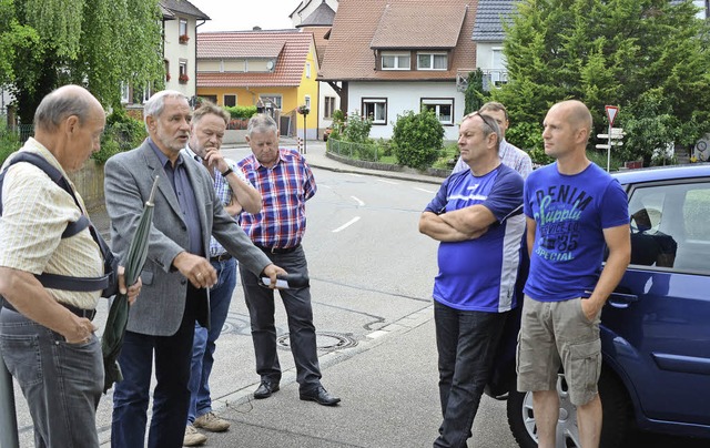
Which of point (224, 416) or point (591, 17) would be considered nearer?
point (224, 416)

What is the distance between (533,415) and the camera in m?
5.47

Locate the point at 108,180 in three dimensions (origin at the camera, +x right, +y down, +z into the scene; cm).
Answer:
(-121, -21, 462)

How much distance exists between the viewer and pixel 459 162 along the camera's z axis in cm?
635

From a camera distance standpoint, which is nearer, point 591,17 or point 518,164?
point 518,164

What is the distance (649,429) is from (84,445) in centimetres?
302

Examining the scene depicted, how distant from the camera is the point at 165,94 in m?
4.70

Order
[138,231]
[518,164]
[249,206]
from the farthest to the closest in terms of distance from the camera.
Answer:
[518,164] > [249,206] > [138,231]

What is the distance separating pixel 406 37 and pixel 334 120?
6987 mm

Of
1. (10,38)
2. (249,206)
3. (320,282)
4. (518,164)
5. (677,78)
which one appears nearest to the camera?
(249,206)

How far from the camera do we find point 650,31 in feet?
129

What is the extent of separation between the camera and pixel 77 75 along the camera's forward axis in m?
22.6

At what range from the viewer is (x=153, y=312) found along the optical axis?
4551 mm

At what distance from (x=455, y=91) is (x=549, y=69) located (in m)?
17.5

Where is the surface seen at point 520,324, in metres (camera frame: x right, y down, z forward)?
(0.94, 0.57, 5.34)

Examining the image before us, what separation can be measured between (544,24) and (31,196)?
1520 inches

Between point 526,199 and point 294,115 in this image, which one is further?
point 294,115

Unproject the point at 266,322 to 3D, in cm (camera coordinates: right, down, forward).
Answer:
(-65, 72, 690)

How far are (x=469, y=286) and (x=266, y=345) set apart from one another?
2.05m

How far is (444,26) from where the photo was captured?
57906 mm

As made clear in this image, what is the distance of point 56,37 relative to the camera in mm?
20500

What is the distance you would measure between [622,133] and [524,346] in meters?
29.8

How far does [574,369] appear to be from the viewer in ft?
15.9
